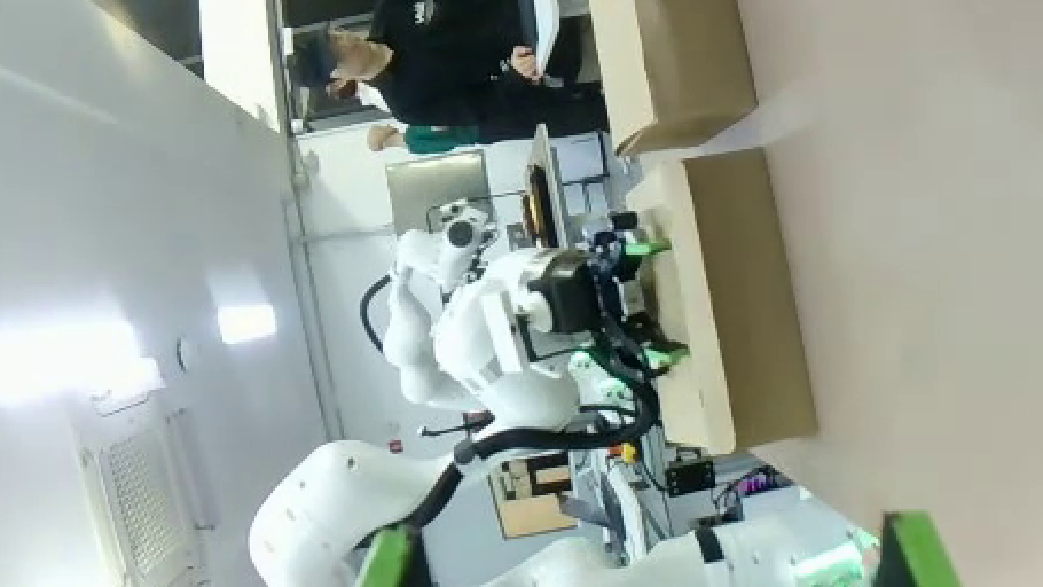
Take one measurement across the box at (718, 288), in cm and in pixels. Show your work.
Physical size ≈ 23.3 cm
Edge pixels: (698, 160), (744, 447)
Apparent size = sqrt((744 - 698)^2 + (447 - 160)^2) = 291 px
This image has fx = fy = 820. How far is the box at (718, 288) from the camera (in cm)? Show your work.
Distance from the camera = focal length * physical size / apparent size = 820 * 23.3 / 291 = 65.7 cm
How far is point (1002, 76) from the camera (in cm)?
33.4
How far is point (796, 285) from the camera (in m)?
0.647
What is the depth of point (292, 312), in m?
5.761
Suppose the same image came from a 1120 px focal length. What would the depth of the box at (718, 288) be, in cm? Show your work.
Distance from the camera = focal length * physical size / apparent size = 1120 * 23.3 / 291 = 89.7 cm
